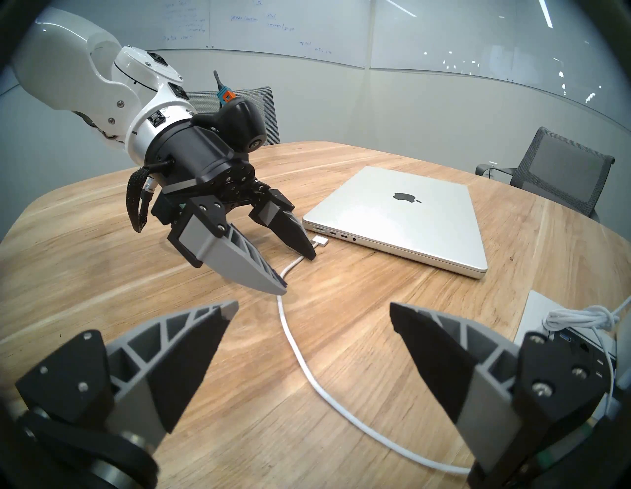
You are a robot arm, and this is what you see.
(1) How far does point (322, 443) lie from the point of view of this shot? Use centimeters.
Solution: 11.8 centimeters
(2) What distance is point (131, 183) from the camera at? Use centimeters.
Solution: 16.2 centimeters
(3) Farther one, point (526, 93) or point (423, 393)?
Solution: point (526, 93)
